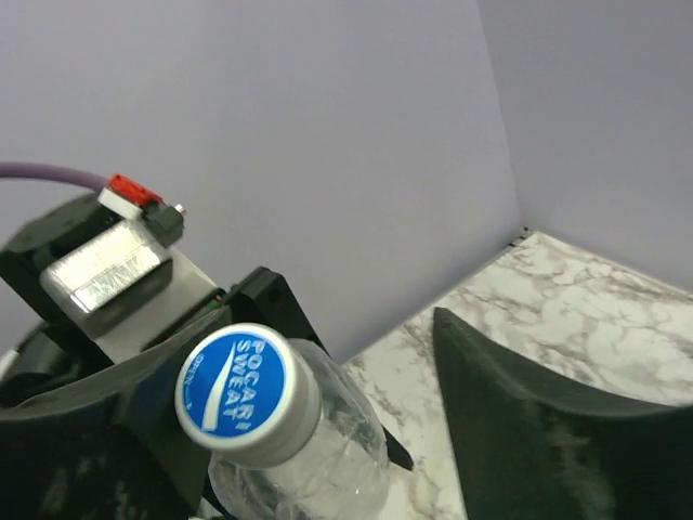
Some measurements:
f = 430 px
> Is the spot at (232, 210) nearer to the camera than the blue-topped cap at (238, 392), or the other way round?
The blue-topped cap at (238, 392)
> The spot at (462, 220) is it farther from camera than the spot at (173, 105)? True or false?
True
> Does the spot at (488, 359) appear deeper in the image than the spot at (357, 340)? True or false?
False
